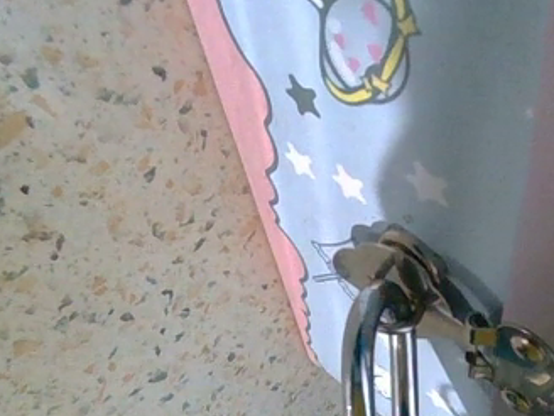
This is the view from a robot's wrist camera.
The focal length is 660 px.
Find the distance between the tin near (x=514, y=61) and the camera.
Answer:
5.5 cm
Depth estimate for the surface at (x=114, y=60), please.
Answer:
9.8 cm
How far from the camera would you say the surface at (x=330, y=415) is?
Answer:
20.9 cm
How far from the camera would you say the surface at (x=370, y=4) is?
Answer:
6.6 cm
What's the spatial distance between the tin near (x=514, y=61) and the surface at (x=370, y=4)?
Answer:
1.8 cm
Let me know how far beyond the surface at (x=38, y=227) the surface at (x=139, y=333) sits along the viewing direction.
Answer:
2.6 cm
What's the distance between the surface at (x=114, y=60) and the surface at (x=330, y=415)?
Answer:
14.7 cm
